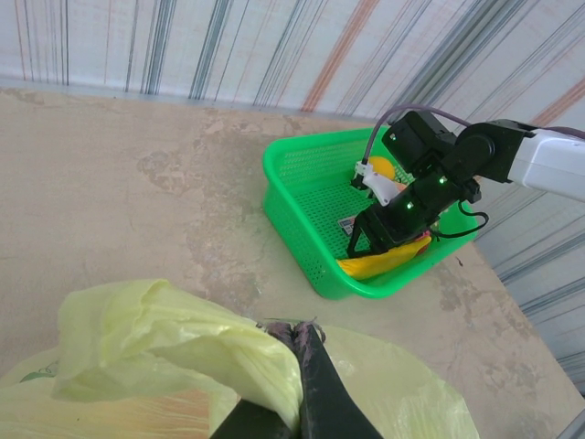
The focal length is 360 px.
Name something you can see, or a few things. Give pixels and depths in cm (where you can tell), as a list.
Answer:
- orange-yellow fruit (382, 167)
- basket (301, 215): 45.6 cm

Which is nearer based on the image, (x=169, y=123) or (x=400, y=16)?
(x=169, y=123)

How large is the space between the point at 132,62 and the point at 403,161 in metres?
0.454

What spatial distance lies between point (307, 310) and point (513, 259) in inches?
21.48

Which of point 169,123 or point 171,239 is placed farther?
point 169,123

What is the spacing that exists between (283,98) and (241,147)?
20.9 cm

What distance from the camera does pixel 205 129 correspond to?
2.012 feet

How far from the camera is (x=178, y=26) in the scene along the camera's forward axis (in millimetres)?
557

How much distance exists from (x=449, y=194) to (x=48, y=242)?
1.551 ft

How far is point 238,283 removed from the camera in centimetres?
46.5

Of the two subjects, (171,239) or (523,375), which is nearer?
(171,239)

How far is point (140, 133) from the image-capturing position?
21.45 inches

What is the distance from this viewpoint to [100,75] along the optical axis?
0.570 metres

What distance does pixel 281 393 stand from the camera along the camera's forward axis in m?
0.069

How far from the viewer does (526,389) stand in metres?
0.584

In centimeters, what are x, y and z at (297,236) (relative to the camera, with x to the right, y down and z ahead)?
(1.2, 2.7, 49.6)

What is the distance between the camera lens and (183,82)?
641mm

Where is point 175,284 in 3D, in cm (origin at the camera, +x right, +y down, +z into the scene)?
(-13.6, 8.1, 42.8)
